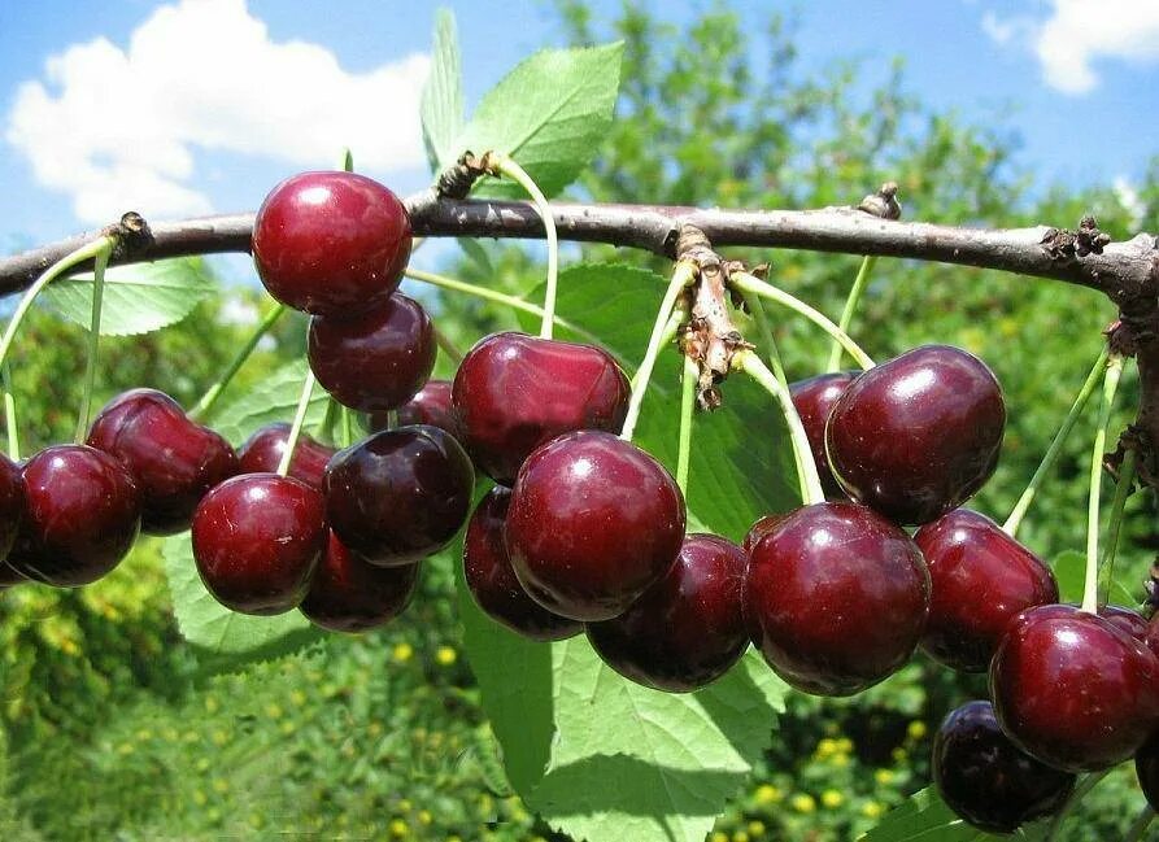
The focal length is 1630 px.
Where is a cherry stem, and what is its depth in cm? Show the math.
Location: (1098, 479)
Edge pixels: (1085, 609), (1111, 354)
Span in pixels = sqrt((1111 - 1085)^2 + (609 - 354)^2) = 256 px
Real span: about 3.2 cm
Distance from the camera = focal length * real span / span in pixels = 1630 * 3.2 / 256 = 20.4 cm
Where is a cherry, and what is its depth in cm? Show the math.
Location: (836, 598)
Edge pixels: (832, 694), (840, 502)
Span in pixels = sqrt((840 - 832)^2 + (694 - 502)^2) = 192 px
Real span: about 2.0 cm
Distance from the camera = focal length * real span / span in pixels = 1630 * 2.0 / 192 = 17.0 cm
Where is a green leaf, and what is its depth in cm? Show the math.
Location: (135, 295)
Edge pixels: (46, 302), (216, 284)
Span in pixels = sqrt((216 - 46)^2 + (302 - 284)^2) = 171 px
Real span: about 2.9 cm
Distance from the camera = focal length * real span / span in pixels = 1630 * 2.9 / 171 = 27.6 cm
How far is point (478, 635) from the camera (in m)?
0.265
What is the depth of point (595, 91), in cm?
27.6
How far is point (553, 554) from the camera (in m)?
0.176
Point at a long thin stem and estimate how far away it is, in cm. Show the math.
Location: (1055, 446)
Edge pixels: (1007, 533), (1107, 352)
Span in pixels = sqrt((1107 - 1007)^2 + (533 - 352)^2) = 207 px
Real span: about 2.6 cm
Distance from the camera = focal length * real span / span in pixels = 1630 * 2.6 / 207 = 20.5 cm
